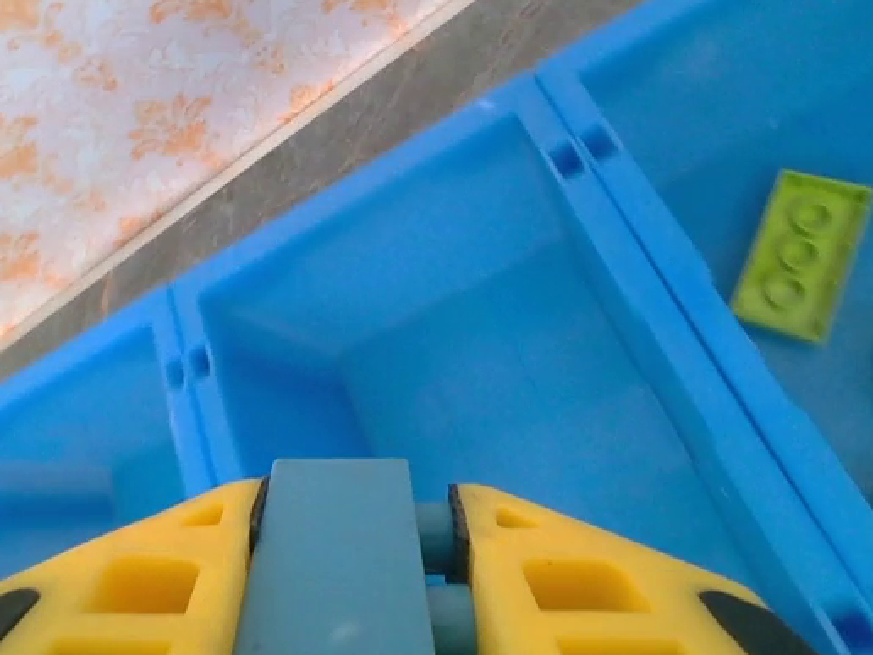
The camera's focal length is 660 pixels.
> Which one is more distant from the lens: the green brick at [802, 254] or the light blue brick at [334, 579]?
green brick
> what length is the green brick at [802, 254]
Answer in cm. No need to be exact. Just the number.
6
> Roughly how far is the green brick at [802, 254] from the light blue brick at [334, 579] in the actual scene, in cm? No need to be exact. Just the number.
26
